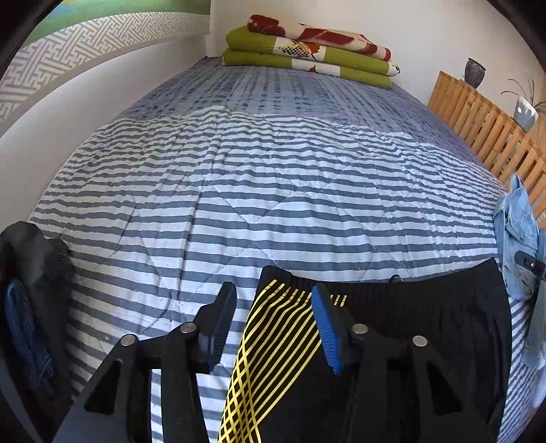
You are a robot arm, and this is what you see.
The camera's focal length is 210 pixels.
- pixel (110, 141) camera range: 34cm
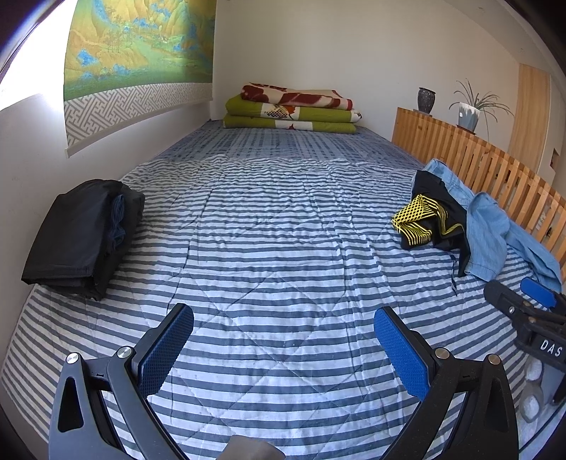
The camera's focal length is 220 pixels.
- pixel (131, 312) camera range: 26cm
